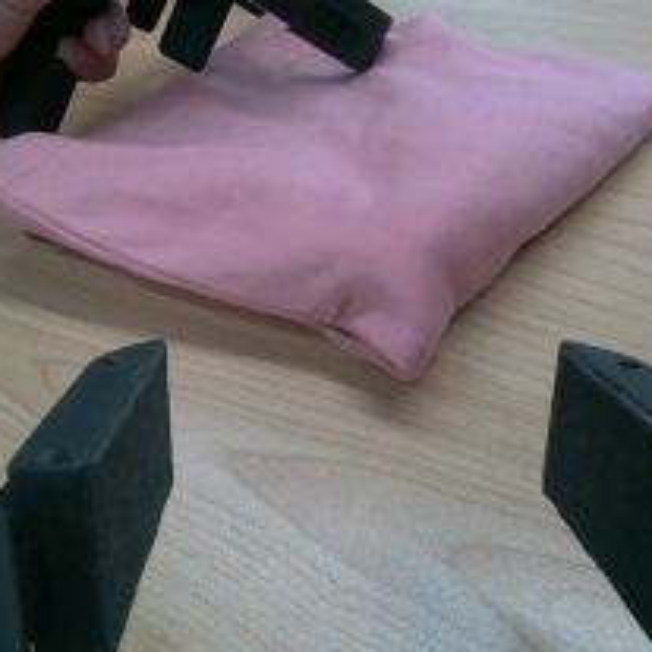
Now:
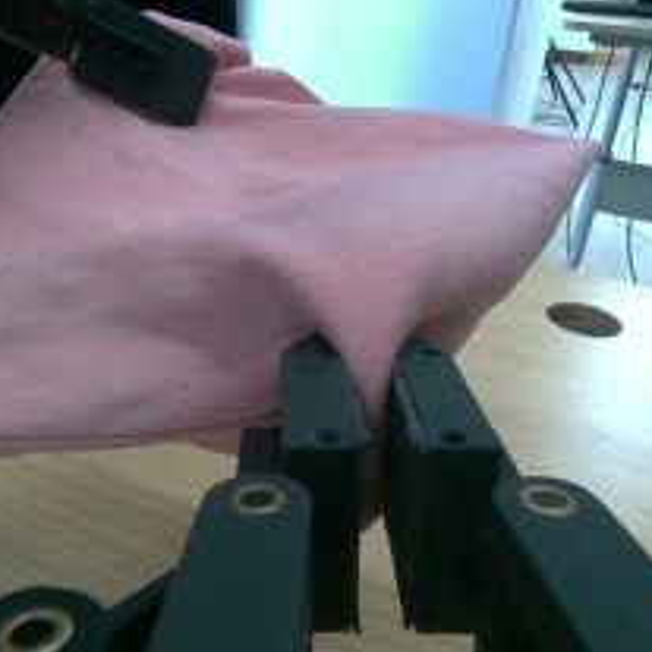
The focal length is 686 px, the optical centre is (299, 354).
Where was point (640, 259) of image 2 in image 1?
out of view
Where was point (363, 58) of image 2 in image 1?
out of view
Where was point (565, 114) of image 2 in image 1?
out of view
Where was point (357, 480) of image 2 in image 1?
on the gripper
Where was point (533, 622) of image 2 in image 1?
on the gripper
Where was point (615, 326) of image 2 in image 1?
out of view
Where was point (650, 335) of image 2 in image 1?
out of view
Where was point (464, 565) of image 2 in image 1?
on the gripper
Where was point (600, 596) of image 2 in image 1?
on the gripper
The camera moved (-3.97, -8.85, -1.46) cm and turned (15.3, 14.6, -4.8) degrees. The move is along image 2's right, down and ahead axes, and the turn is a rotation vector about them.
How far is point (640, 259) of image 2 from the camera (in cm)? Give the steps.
Same point in image 1: out of view, so can't triangulate
Depth by eye ~ 216.2 cm
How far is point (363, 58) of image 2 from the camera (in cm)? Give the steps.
Same point in image 1: out of view, so can't triangulate
Depth by eye ~ 171.0 cm
